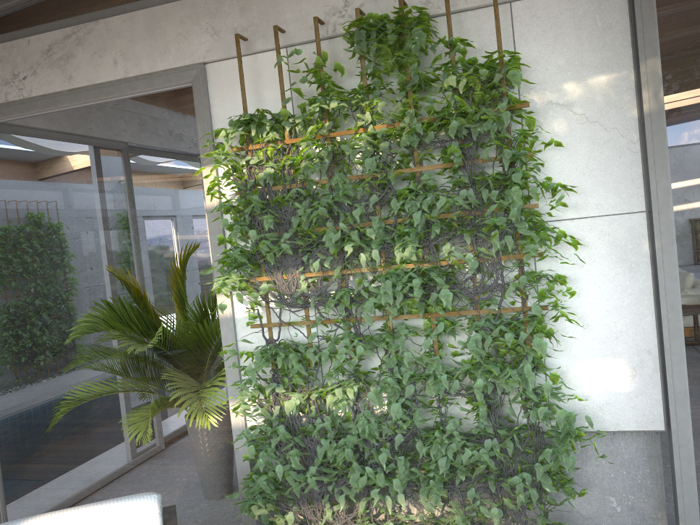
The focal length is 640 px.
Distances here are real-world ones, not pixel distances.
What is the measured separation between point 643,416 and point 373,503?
4.15 ft

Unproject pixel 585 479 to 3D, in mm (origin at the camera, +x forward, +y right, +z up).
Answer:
(2909, 1069, -984)

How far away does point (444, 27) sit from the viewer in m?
2.87

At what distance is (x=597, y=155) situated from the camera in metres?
2.72

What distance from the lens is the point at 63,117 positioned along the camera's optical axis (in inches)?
140

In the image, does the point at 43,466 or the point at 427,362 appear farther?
the point at 43,466

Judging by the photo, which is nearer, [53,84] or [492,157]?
[492,157]

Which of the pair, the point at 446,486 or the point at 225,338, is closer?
the point at 446,486

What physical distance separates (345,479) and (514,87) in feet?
6.40

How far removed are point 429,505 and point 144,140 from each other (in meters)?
2.31

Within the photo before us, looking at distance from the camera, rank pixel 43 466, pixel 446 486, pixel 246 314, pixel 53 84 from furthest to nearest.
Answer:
pixel 43 466, pixel 53 84, pixel 246 314, pixel 446 486

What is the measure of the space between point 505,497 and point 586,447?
44 centimetres

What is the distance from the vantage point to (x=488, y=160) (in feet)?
8.82

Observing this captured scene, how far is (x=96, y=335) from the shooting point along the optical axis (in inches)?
142

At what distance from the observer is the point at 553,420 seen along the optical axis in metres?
2.86

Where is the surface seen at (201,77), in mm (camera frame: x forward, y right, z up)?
(3233, -749, 931)

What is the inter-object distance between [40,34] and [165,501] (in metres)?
2.64

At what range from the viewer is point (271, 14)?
3.08 m

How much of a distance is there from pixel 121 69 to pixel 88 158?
528 mm

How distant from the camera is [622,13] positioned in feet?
8.69

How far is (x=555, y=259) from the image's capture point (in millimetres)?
2805

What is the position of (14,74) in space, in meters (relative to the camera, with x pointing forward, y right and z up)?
(3.56, -1.85, 1.04)

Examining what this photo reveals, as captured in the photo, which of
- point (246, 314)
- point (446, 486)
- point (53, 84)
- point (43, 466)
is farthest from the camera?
point (43, 466)
